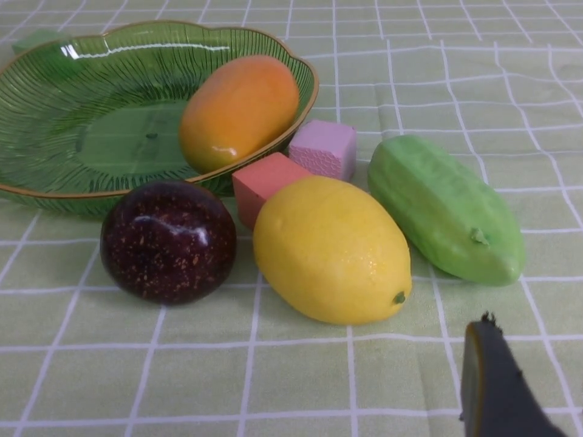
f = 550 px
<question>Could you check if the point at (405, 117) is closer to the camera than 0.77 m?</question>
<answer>yes</answer>
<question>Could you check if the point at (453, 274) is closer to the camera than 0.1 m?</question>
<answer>no</answer>
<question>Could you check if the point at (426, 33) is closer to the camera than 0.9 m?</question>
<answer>yes</answer>
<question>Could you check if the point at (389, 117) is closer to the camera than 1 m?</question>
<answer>yes</answer>
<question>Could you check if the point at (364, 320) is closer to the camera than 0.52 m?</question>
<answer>yes</answer>
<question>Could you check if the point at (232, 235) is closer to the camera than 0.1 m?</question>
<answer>no</answer>
